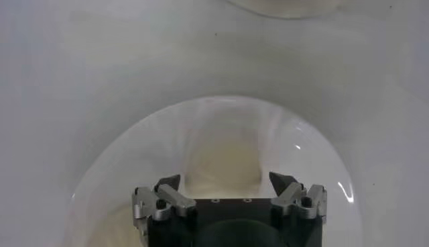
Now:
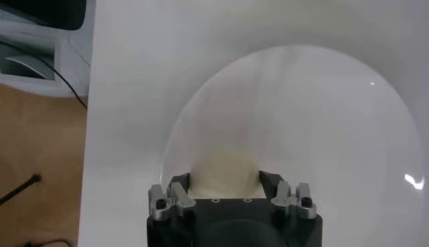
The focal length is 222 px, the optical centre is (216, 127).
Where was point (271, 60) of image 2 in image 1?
[190, 112]
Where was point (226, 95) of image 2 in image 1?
[141, 152]
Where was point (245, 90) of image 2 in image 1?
[164, 145]
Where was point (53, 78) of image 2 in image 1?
out of view
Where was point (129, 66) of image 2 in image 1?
[26, 117]
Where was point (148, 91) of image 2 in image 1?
[51, 146]
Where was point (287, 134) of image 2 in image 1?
[216, 187]
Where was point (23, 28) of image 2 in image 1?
out of view
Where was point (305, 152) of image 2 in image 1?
hidden
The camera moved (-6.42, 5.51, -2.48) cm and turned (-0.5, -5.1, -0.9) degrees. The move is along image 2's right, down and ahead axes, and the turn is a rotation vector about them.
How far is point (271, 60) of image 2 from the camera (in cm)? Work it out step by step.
Match in image 1: (190, 112)
Lens distortion: small
Corrected for the turn = (190, 112) rotated by (0.5, 5.1, 0.9) degrees = (210, 110)
Disparity in x = 210 - 271 = -61 px
Pixels from centre = 210 - 216 = -6 px
Depth = (focal length * move right - pixels from centre * move ahead) / disparity = (222 * (-6.42) - (-6) * (-2.48)) / (-61) = (-1425.24 - 14.88) / (-61) = -1440.12 / (-61) = 23.6 cm
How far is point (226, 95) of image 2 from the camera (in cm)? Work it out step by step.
Match in image 1: (141, 152)
Lens distortion: small
Corrected for the turn = (141, 152) rotated by (0.5, 5.1, 0.9) degrees = (162, 148)
Disparity in x = 162 - 226 = -64 px
Pixels from centre = 162 - 216 = -54 px
Depth = (focal length * move right - pixels from centre * move ahead) / disparity = (222 * (-6.42) - (-54) * (-2.48)) / (-64) = (-1425.24 - 133.92) / (-64) = -1559.16 / (-64) = 24.4 cm
